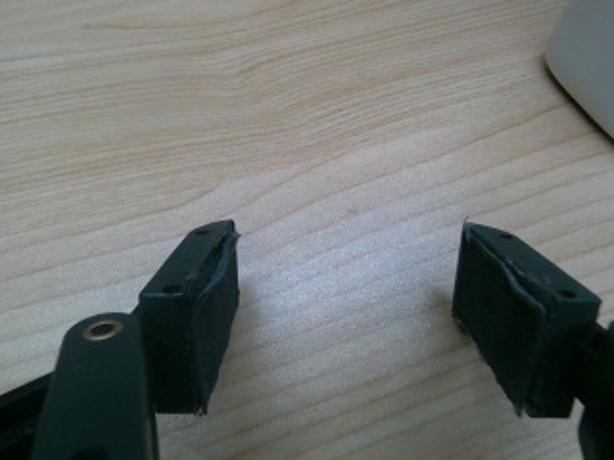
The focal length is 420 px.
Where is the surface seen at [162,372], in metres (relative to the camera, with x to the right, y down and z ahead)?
(-0.025, 0.024, 0.071)

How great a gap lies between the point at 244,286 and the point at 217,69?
8.7cm

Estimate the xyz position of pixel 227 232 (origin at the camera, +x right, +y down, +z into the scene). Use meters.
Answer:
(-0.017, 0.001, 0.091)

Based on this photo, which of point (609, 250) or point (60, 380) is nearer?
point (60, 380)

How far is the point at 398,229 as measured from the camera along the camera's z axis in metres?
0.119

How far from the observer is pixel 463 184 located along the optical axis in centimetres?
12.7

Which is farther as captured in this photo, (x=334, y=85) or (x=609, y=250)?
(x=334, y=85)

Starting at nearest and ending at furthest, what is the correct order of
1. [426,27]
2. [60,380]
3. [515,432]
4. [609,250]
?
[60,380], [515,432], [609,250], [426,27]

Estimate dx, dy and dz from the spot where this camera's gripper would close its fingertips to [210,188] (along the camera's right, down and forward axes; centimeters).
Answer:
(-3.9, -2.0, 1.2)

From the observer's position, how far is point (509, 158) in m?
0.132

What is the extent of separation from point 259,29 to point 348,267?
0.108 metres

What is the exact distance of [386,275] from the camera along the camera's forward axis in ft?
0.367

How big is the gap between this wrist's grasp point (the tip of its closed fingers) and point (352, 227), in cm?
1.1

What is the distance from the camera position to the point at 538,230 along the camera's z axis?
11.9 cm

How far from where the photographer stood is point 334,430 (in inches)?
3.65

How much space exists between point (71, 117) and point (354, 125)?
0.096m

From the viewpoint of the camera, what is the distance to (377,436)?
92 millimetres

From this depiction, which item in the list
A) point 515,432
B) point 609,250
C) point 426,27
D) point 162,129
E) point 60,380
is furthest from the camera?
point 426,27

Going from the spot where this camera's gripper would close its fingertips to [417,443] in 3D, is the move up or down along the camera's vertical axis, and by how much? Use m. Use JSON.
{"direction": "down", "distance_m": 0.040}

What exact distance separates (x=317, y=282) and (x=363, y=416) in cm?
3.4

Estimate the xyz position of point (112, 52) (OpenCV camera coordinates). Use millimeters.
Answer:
(-74, -68, 158)

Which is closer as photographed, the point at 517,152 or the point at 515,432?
the point at 515,432

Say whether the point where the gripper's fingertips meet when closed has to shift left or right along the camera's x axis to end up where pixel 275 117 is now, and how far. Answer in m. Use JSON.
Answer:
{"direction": "left", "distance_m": 0.020}

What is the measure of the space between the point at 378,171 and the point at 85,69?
115mm

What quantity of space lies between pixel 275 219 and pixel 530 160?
0.083m

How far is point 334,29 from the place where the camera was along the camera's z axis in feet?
0.543

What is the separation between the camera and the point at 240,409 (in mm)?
95
